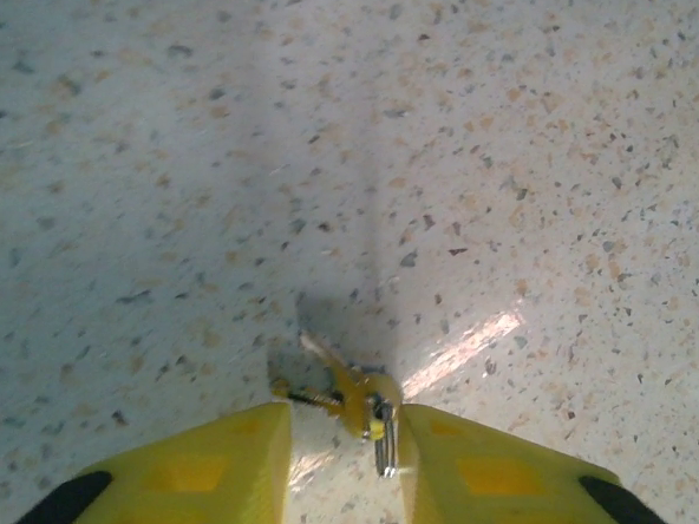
### Which is the more faraway one, the surface at (504, 475) or the surface at (488, 334)? Reply in plain English.
The surface at (488, 334) is further.

### What's the distance to the surface at (560, 230) from the camera position, in cm? Reply in plain English.
Depth: 11.3 centimetres.

### What depth does the camera see the key at (355, 394) at, in cm? Reply in plain English.
It's 10.3 centimetres away.

### is the camera less than 10 centimetres away from the surface at (228, 421)
(Y/N)
Y

### Estimate depth: the surface at (216, 493). Give it in cm. Reply in plain English.
Around 6.0 centimetres.

### Say whether the surface at (169, 313) is located less than 20 centimetres from the camera that shot this. (Y/N)
Y

